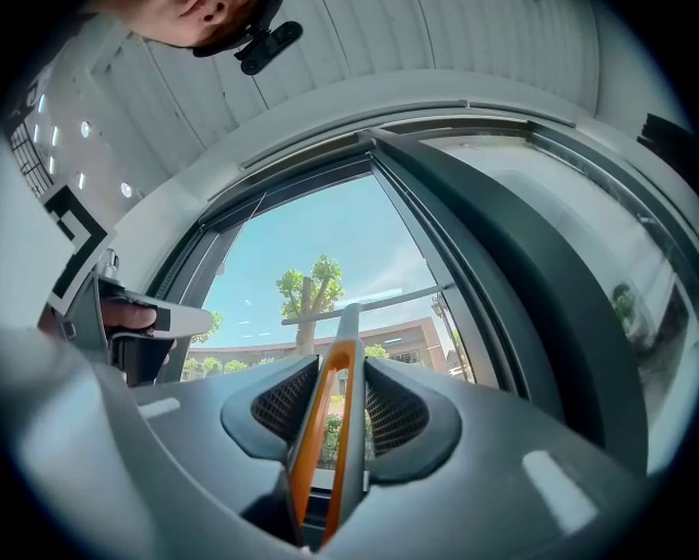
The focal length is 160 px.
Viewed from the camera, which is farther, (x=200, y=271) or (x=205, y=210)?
(x=205, y=210)

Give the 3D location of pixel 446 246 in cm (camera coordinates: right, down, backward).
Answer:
(12.4, -3.6, -18.4)

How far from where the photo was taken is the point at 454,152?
92.4cm

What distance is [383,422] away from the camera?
0.072m

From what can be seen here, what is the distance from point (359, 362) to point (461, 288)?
14.4 centimetres

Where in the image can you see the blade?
(366, 304)

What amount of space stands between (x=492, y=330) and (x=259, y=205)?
741mm

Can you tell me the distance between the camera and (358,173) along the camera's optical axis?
1.778ft

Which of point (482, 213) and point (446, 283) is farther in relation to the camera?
point (446, 283)

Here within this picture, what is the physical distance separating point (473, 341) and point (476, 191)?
0.182 meters

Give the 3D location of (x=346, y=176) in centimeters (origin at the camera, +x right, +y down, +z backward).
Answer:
(0.2, -36.1, -54.7)

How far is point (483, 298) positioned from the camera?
0.128 m

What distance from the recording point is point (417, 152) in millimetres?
287

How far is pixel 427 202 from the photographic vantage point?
0.712 feet

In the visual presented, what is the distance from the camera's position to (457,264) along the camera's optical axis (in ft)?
0.548

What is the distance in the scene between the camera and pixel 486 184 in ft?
0.547

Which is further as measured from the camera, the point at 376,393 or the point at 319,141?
the point at 319,141

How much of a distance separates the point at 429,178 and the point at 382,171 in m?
0.207
